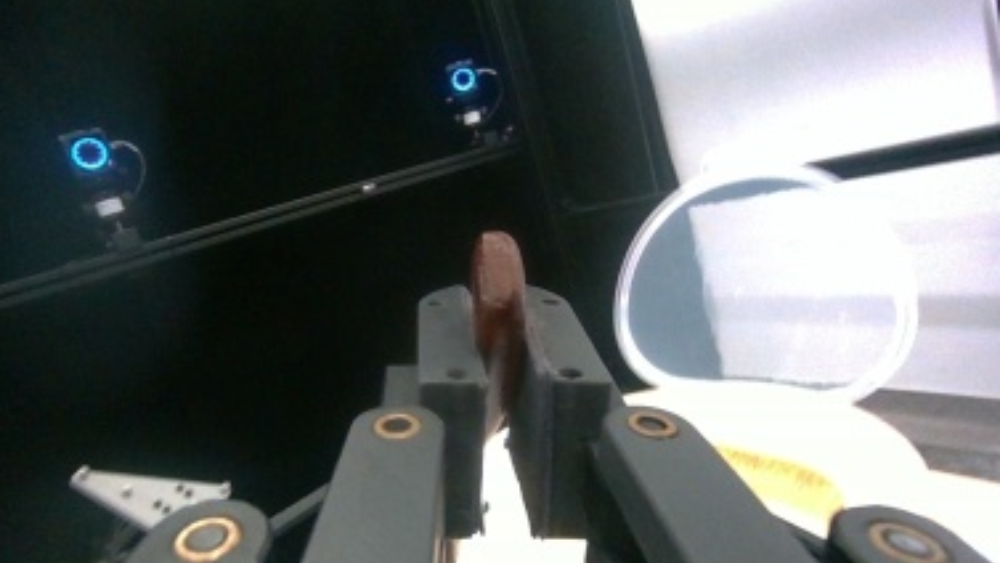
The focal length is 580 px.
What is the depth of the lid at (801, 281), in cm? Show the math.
Actual size ≈ 15.8 cm
Opposite edges: (624, 267), (917, 291)
Apparent size = √((917 - 624)² + (291 - 267)²) = 294 px
Distance from the camera = focal length × actual size / apparent size = 580 × 15.8 / 294 = 31.2 cm
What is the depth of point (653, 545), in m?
0.059
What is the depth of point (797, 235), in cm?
29.2
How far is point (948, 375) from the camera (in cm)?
153.9
